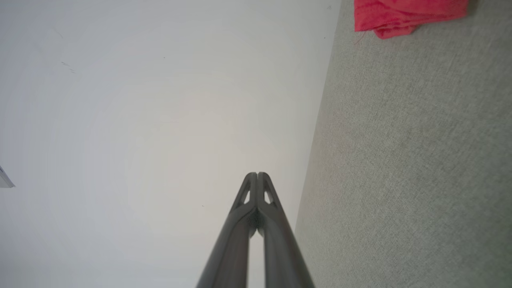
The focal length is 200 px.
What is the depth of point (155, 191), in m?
0.627
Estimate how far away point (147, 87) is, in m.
0.504
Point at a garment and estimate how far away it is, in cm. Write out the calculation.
Position in the image: (392, 17)
Edge pixels: (355, 19), (453, 19)
Apparent size = 453 − 355 = 98 px
Actual size ≈ 7.0 cm
Depth = focal length × actual size ÷ apparent size = 200 × 7.0 ÷ 98 = 14.3 cm
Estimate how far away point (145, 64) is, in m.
0.480
